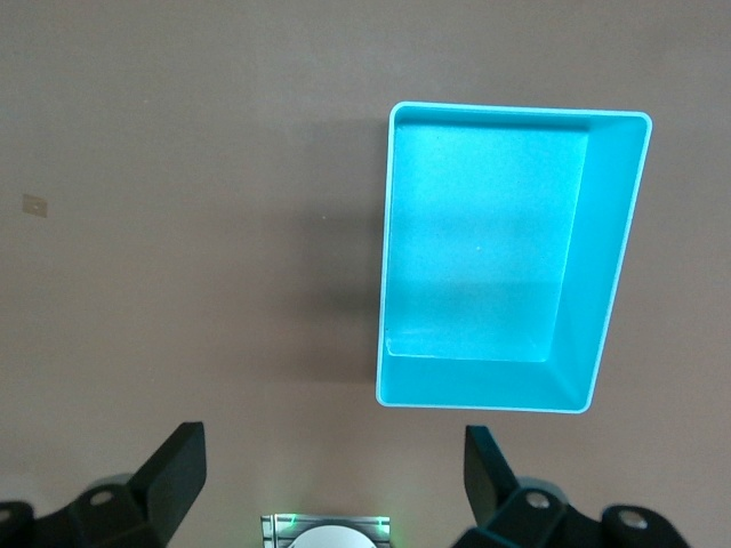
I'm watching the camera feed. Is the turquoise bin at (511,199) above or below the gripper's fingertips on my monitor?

above

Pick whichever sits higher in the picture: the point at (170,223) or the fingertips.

the point at (170,223)

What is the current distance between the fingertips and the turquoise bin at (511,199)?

42.8 centimeters

